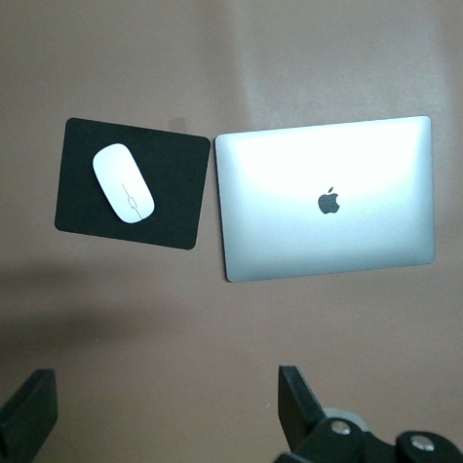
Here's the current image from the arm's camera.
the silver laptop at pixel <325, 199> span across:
8.3 inches
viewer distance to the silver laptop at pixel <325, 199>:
21.1 inches
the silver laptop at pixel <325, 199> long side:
11.9 inches
